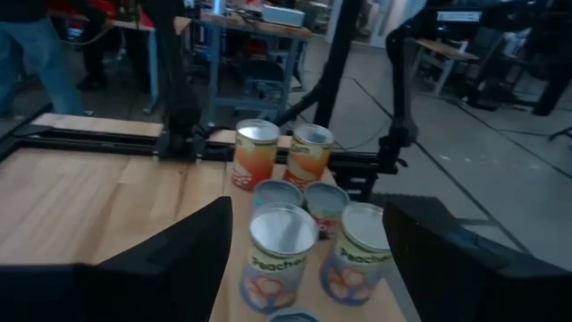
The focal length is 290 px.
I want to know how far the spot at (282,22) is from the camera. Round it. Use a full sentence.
The camera is separated from the spot at (282,22) by 2.5 meters.

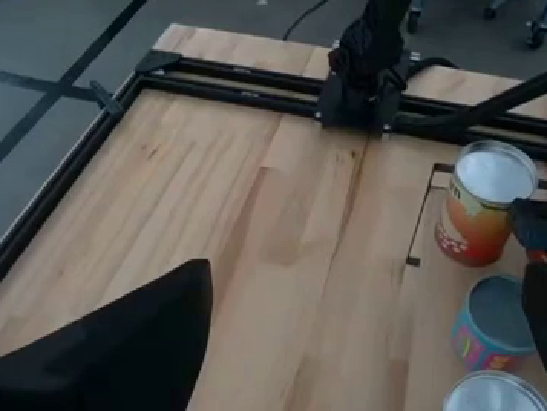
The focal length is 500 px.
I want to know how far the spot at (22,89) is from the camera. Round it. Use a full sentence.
The camera is separated from the spot at (22,89) by 2.3 meters.

